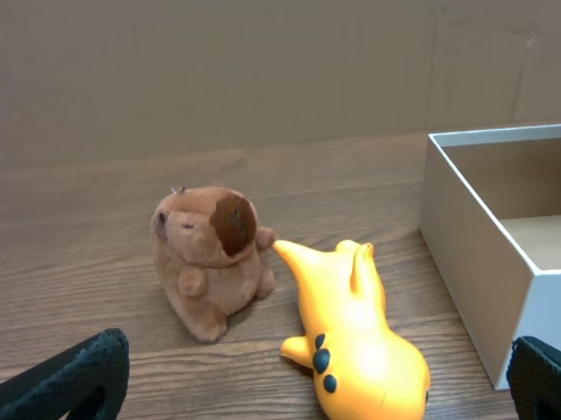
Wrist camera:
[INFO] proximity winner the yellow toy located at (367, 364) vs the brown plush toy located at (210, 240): yellow toy
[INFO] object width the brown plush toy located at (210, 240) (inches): 3
